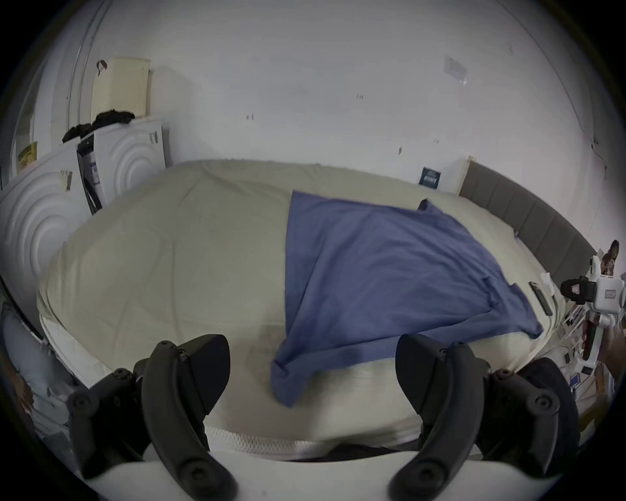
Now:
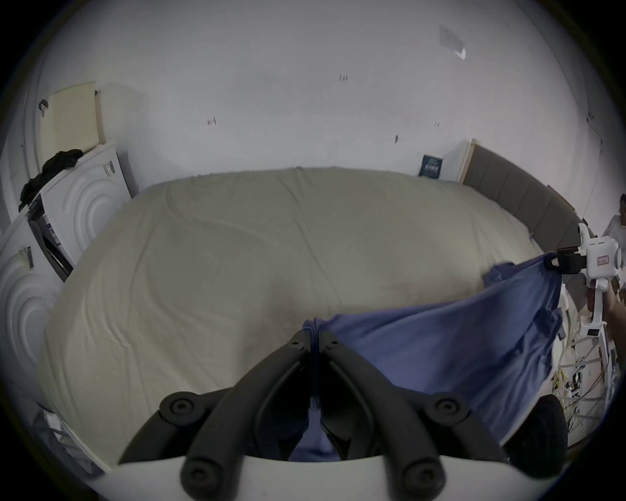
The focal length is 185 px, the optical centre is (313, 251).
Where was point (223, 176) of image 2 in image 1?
[253, 161]
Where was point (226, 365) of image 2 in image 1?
[254, 243]
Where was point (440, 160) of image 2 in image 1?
[438, 174]
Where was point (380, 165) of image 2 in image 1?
[384, 172]
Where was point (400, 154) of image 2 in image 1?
[401, 164]
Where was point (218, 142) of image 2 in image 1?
[252, 134]
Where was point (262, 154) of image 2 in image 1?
[287, 150]
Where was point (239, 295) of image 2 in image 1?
[270, 213]
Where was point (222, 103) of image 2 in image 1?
[260, 104]
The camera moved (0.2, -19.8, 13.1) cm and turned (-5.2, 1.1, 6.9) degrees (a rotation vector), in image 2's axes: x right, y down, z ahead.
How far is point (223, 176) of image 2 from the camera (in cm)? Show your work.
Match in image 1: (253, 161)
Lens distortion: too large to triangulate
Depth by eye: about 75.7 cm
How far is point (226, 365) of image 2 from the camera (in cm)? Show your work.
Match in image 1: (254, 243)
Lens distortion: too large to triangulate
Depth by eye: about 21.7 cm
